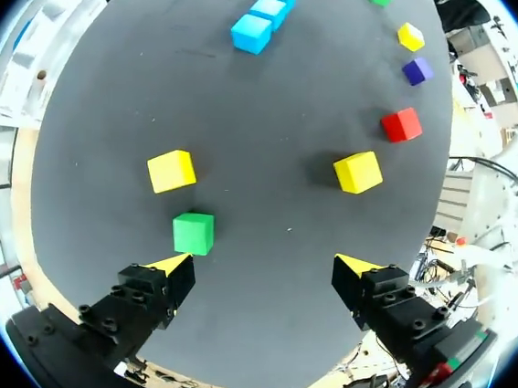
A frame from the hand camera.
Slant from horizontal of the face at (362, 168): 2 degrees
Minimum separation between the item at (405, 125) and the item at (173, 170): 20.0 centimetres
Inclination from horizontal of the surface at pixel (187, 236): 2 degrees
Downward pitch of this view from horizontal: 84 degrees
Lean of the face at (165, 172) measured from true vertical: 89 degrees
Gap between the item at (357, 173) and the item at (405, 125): 4.7 centimetres
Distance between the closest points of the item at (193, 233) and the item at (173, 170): 2.3 centimetres
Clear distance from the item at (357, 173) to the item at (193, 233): 12.0 centimetres
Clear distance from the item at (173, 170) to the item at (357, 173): 12.6 centimetres
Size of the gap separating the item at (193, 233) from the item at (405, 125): 20.1 centimetres
